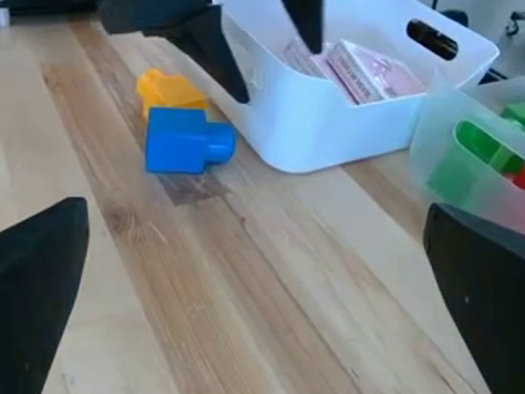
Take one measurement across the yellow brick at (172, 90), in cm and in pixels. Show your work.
Real span ≈ 4.5 cm
Edges: (138, 96), (196, 87)
Span in pixels = √((196 − 138)² + (96 − 87)²) = 59 px
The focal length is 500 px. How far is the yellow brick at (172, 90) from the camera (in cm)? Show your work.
Distance from the camera = focal length × real span ÷ span in pixels = 500 × 4.5 ÷ 59 = 38.1 cm
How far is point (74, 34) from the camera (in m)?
0.470
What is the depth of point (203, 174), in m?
0.335
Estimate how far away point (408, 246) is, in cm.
30.8
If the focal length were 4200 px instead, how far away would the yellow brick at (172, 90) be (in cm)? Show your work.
Distance from the camera = focal length × real span ÷ span in pixels = 4200 × 4.5 ÷ 59 = 320.3 cm
